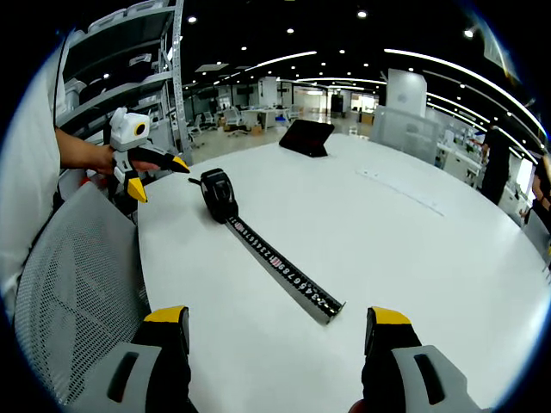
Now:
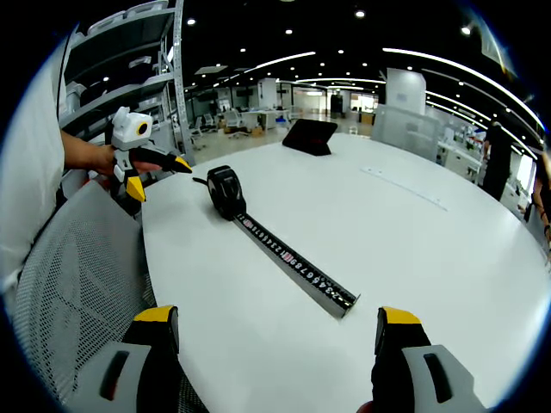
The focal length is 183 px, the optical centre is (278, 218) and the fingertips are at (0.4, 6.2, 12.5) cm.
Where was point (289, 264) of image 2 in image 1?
[277, 269]
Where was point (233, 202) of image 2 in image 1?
[225, 205]
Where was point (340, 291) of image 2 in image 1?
[326, 297]
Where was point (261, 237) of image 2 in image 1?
[251, 241]
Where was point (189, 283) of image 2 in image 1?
[182, 286]
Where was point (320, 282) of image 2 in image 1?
[307, 288]
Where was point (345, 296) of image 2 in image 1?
[331, 303]
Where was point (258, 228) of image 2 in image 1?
[249, 232]
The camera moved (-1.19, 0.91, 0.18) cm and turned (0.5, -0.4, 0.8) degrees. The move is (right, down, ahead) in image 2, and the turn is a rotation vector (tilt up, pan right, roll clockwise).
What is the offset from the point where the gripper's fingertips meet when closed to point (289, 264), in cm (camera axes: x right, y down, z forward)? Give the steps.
In image 1: (277, 269)
Lens distortion: small
Without the rotation = (277, 269) rotated by (-0.5, 0.4, -0.8) degrees = (279, 271)
Shift in x = 279 - 289 = -10 px
Pixels from centre = 279 - 278 = 1 px
Depth = (focal length · move right - pixels from centre · move ahead) / shift = (183 · (-1.19) - 1 · 0.18) / (-10) = (-217.77 - 0.18) / (-10) = -217.95 / (-10) = 21.8 cm
Right of the camera ≈ 1.4 cm
Down from the camera ≈ 5.7 cm
From the fingertips = (right, down, depth) - fingertips = (1.4, 5.7, 21.8) - (0.4, 6.2, 12.5) = (1.0, -0.5, 9.3) cm
Between the fingers? no
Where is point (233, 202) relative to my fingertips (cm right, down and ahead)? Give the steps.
In image 1: (225, 205)
Lens distortion: small
Without the rotation = (225, 205) rotated by (-0.5, 0.4, -0.8) degrees = (226, 207)
Shift in x = 226 - 233 = -7 px, too small to triangulate
Depth by eye ≈ 30.1 cm
Right of the camera ≈ -7.6 cm
Down from the camera ≈ -2.6 cm
From the fingertips = (right, down, depth) - fingertips = (-7.6, -2.6, 30.1) - (0.4, 6.2, 12.5) = (-8.0, -8.8, 17.6) cm
Between the fingers? no
